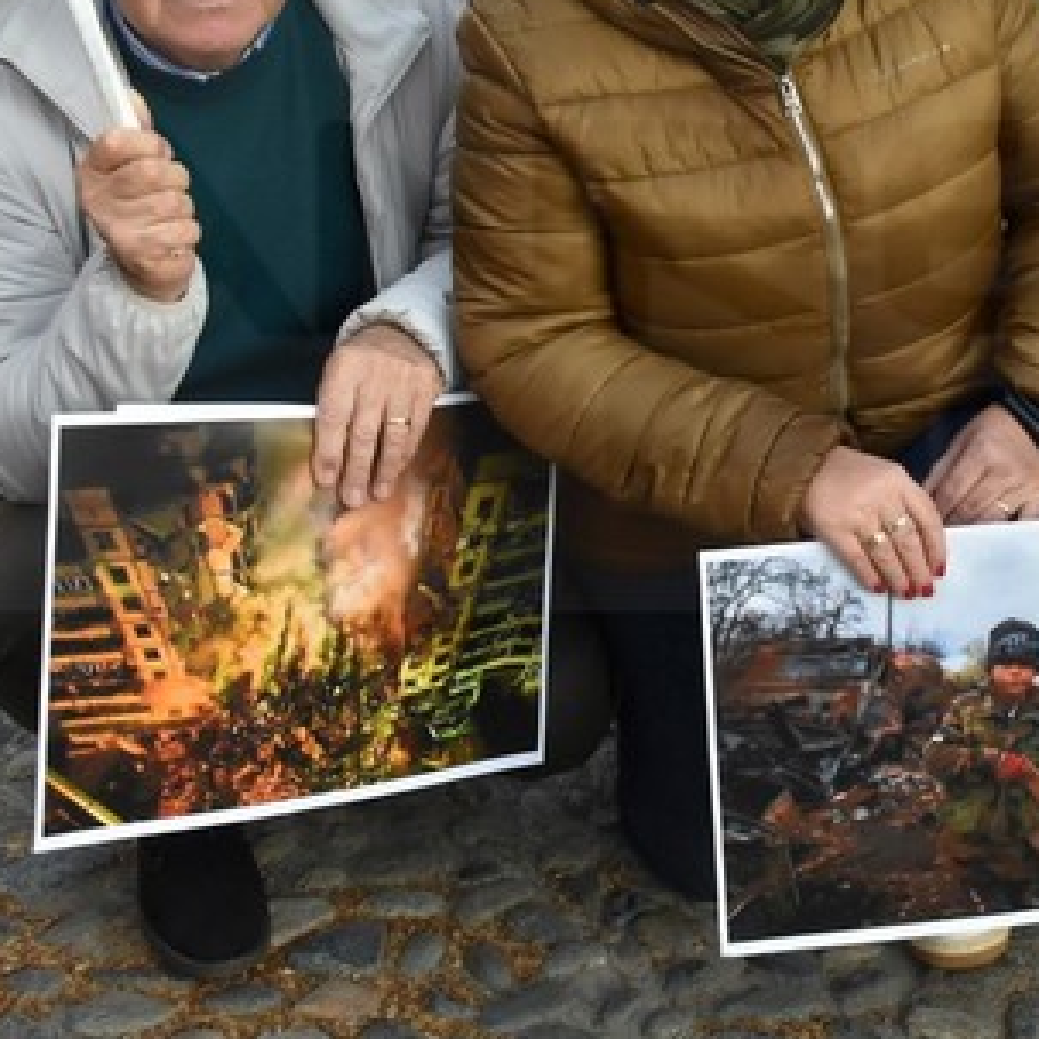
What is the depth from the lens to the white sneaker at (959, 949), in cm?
285.7
